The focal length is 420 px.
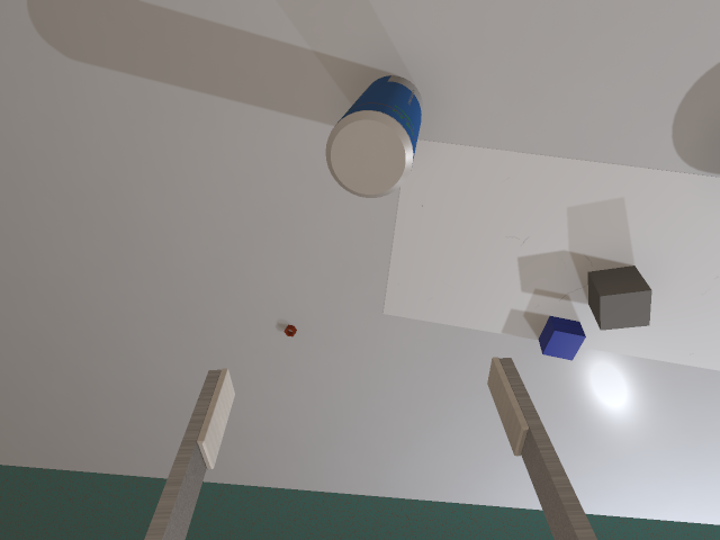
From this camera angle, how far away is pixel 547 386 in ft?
1.636

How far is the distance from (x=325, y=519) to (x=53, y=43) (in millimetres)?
2727

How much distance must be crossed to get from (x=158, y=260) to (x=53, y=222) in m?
0.129

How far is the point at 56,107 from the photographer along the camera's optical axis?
16.17 inches

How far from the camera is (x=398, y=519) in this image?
2.364m

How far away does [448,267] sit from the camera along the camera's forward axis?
0.433 metres

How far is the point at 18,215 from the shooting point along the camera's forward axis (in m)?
0.495

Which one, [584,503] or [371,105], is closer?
[371,105]

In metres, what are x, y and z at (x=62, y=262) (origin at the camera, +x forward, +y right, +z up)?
(0.525, -0.374, 0.009)

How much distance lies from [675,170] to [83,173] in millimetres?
566

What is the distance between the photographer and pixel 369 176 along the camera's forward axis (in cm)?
25.3

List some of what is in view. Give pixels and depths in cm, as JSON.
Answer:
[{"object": "block", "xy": [619, 298], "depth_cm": 37.3}, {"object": "can", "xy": [377, 138], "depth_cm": 24.0}, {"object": "nut", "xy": [288, 332], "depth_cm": 51.9}]

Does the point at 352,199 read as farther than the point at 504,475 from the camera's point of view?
No

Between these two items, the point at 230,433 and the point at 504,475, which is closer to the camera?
the point at 504,475

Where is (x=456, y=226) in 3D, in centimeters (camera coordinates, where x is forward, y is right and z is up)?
(40.6, 9.3, 4.2)

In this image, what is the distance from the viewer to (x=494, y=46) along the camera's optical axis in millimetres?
320

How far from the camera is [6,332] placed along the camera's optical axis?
24.59 inches

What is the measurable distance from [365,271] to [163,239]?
234 mm
